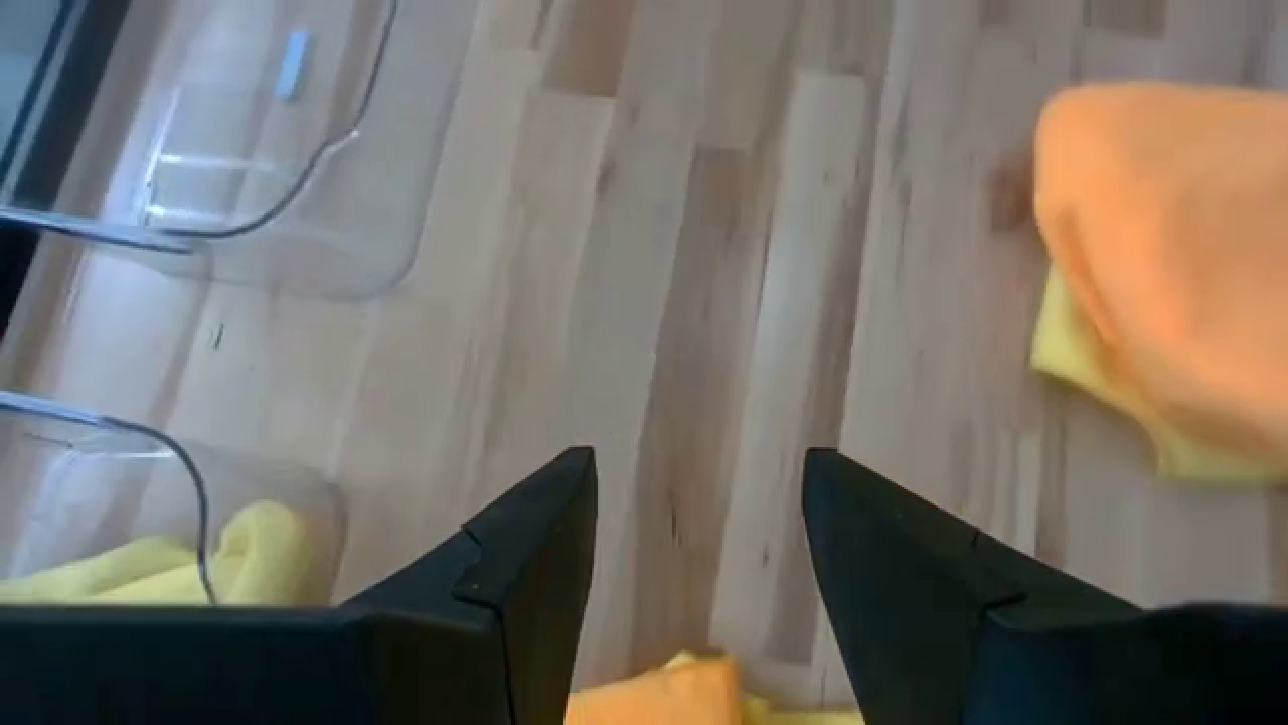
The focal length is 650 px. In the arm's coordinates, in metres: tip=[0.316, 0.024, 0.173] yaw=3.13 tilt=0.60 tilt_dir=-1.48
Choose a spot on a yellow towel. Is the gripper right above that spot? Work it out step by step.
Yellow towel: pixel (145, 572)
Spot straight below the gripper: (702, 515)
Error right in the picture ≈ -0.226 m
Error up in the picture ≈ -0.024 m
Picture right, in the arm's axes = (cos(yaw), sin(yaw)) = (cos(3.13), sin(3.13)) = (-1.000, 0.012)
Picture up, in the arm's axes = (-sin(yaw), cos(yaw)) = (-0.012, -1.000)
Move = error right × picture right + error up × picture up = -0.226 × (-1.000, 0.012) + (-0.024) × (-0.012, -1.000) = (0.226, 0.021) m
New position = tip + move = (0.316, 0.024) + (0.226, 0.021) = (0.542, 0.045) m
Distance to move = √(0.226² + 0.021²) = 0.227 m
Lined up (within 0.02 m)? 0.227 ≥ 0.02, so no
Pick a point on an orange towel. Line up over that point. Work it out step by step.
Orange towel: pixel (1160, 158)
Spot straight below the gripper: (702, 515)
Error right in the picture ≈ 0.192 m
Error up in the picture ≈ 0.141 m
Picture right, in the arm's axes = (cos(yaw), sin(yaw)) = (cos(3.13), sin(3.13)) = (-1.000, 0.012)
Picture up, in the arm's axes = (-sin(yaw), cos(yaw)) = (-0.012, -1.000)
Move = error right × picture right + error up × picture up = 0.192 × (-1.000, 0.012) + 0.141 × (-0.012, -1.000) = (-0.194, -0.139) m
New position = tip + move = (0.316, 0.024) + (-0.194, -0.139) = (0.122, -0.115) m
Distance to move = √((-0.194)² + (-0.139)²) = 0.239 m
Lined up before the move (within 0.02 m)? 0.239 ≥ 0.02, so no
